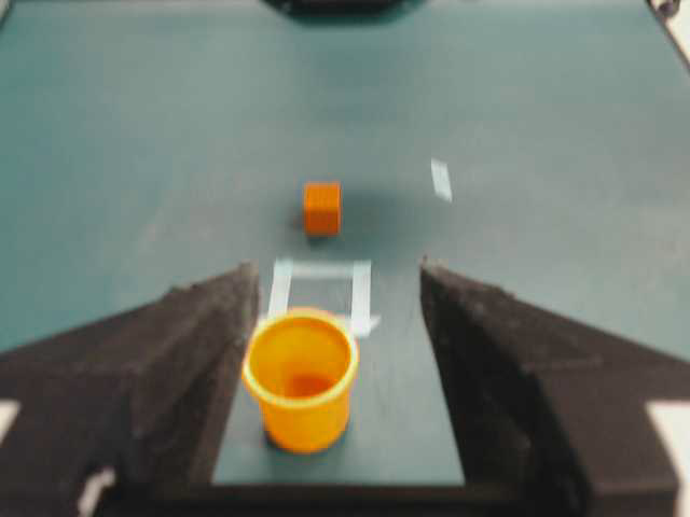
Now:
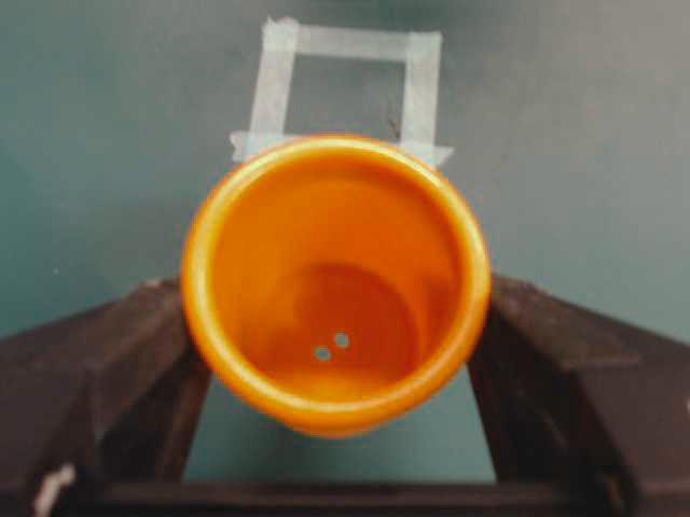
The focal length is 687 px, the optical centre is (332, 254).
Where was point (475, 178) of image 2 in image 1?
[392, 333]
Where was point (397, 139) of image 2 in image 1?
[348, 316]
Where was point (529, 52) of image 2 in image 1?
[419, 270]
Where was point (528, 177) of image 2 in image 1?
[421, 331]
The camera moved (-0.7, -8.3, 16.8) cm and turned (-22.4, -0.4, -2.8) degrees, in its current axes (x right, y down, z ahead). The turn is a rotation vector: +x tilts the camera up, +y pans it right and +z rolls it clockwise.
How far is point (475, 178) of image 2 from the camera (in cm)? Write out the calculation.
Match in image 1: (392, 333)
Lens distortion: small
With the camera's turn undone = (392, 333) rotated by (22.4, 0.4, 2.8) degrees = (402, 62)
Disparity in y = 62 - 178 = -116 px
Pixels from centre = 62 - 254 = -192 px
Depth = (focal length × move down - pixels from centre × move ahead) / disparity = (687 × (-8.3) - (-192) × 16.8) / (-116) = (-5702.1 - (-3225.6)) / (-116) = -2476.5 / (-116) = 21.3 cm
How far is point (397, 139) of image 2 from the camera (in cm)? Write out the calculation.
Match in image 1: (348, 316)
Lens distortion: small
With the camera's turn undone = (348, 316) rotated by (22.4, 0.4, 2.8) degrees = (357, 42)
Disparity in y = 42 - 139 = -97 px
Pixels from centre = 42 - 254 = -212 px
Depth = (focal length × move down - pixels from centre × move ahead) / disparity = (687 × (-8.3) - (-212) × 16.8) / (-97) = (-5702.1 - (-3561.6)) / (-97) = -2140.5 / (-97) = 22.1 cm
